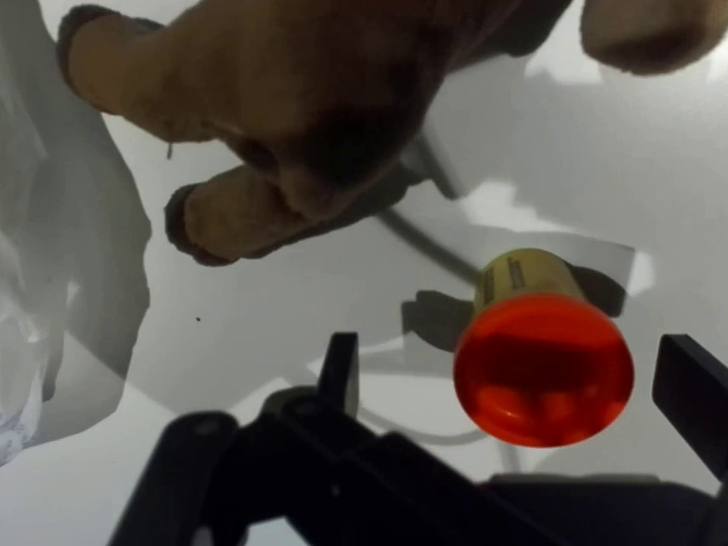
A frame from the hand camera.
lens-to-red-lidded tub at (544, 371) distance:
163 millimeters
point (434, 49) observed depth:
116 millimeters
measured distance the red-lidded tub at (544, 371) to point (198, 68):
122 millimeters
camera depth of point (679, 510):
85 millimeters
measured depth of point (510, 423):
169 millimeters
far object point (316, 195) vs point (38, 83):
Point (38, 83)
